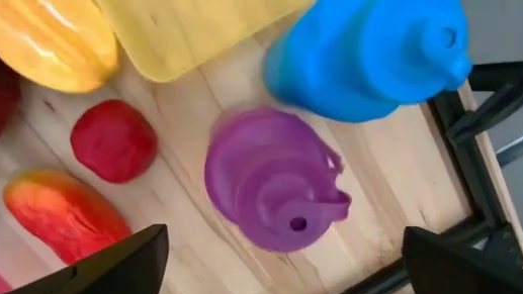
How much do the fingers need to go left or right to get in line with the blue bottle at <366, 55>?
Answer: 0.033 metres right.
How should the TCP move vertically in its camera image, up or down, to point straight at the blue bottle at <366, 55>?
Answer: Up.
Are the gripper and the purple bottle at <275, 192> aligned to within 0.02 metres? True or false?
Answer: True.
In the direction the gripper is pointing, how far off is the blue bottle at <366, 55>?
Answer: 0.043 metres.
Along the approach axis only, how far from the fingertips to the purple bottle at <275, 192>?
Answer: 0.062 metres.
